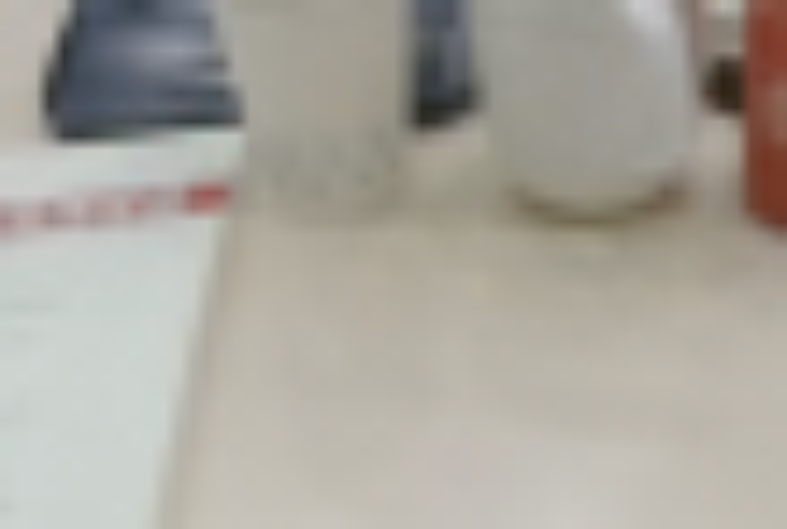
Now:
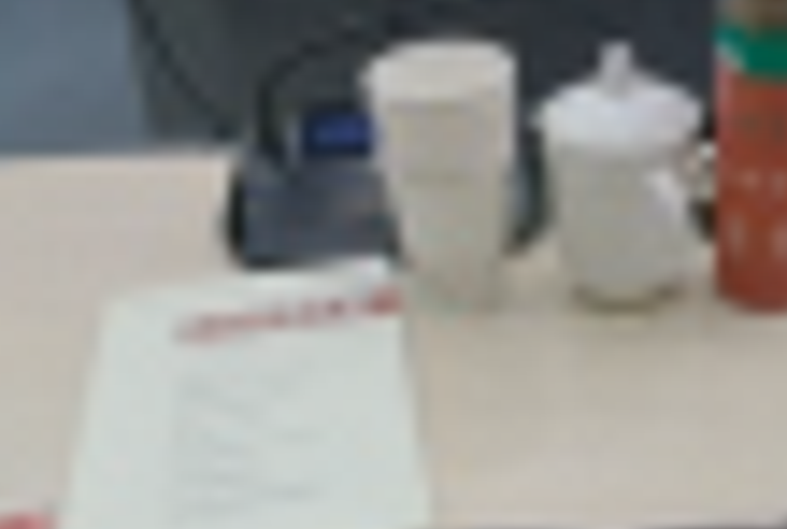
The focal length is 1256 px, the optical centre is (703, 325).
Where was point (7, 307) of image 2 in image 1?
out of view
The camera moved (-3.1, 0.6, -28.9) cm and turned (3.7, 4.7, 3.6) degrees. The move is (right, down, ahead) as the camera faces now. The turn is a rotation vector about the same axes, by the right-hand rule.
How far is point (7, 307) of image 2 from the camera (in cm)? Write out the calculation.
In image 1: out of view, so can't triangulate
Estimated depth: about 71.1 cm
